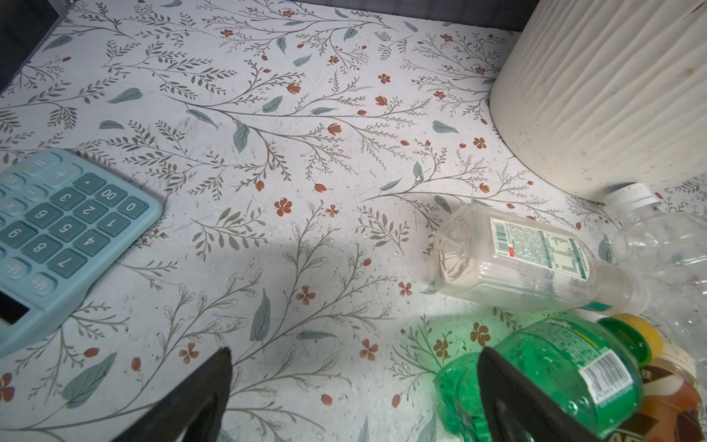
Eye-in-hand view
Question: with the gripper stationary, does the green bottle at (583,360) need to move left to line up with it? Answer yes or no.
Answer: Yes.

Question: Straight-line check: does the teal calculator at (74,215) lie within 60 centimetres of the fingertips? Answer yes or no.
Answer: Yes.

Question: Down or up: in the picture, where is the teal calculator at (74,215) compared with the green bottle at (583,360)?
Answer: Up.

